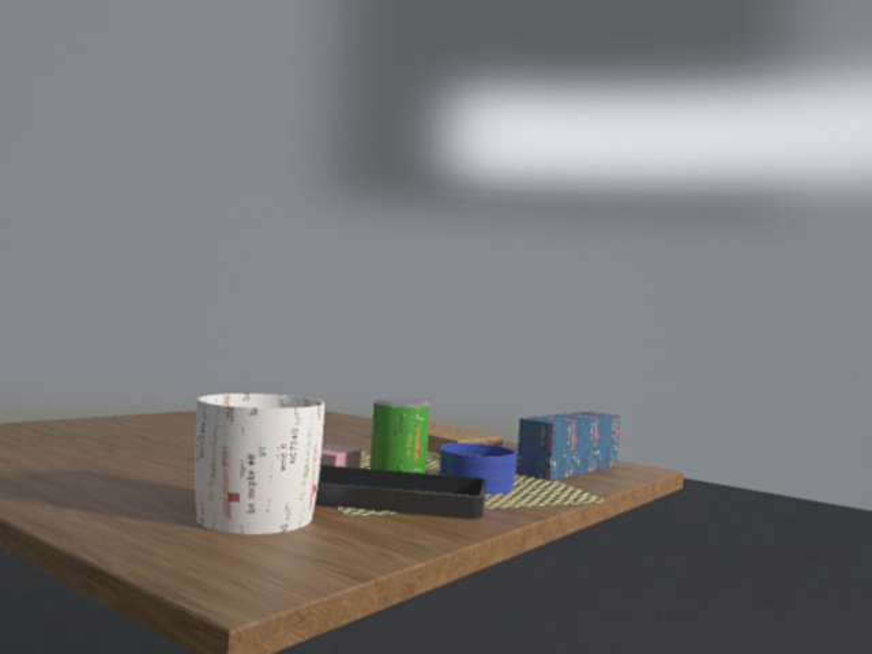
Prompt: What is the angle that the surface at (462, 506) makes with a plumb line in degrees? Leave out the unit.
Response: 0

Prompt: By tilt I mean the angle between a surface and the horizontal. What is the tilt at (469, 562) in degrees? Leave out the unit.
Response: 90

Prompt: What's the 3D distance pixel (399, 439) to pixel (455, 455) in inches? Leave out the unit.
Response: 3

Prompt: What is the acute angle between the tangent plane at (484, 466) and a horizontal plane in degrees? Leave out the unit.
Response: 90

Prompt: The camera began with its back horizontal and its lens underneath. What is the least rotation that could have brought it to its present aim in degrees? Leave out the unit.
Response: 90

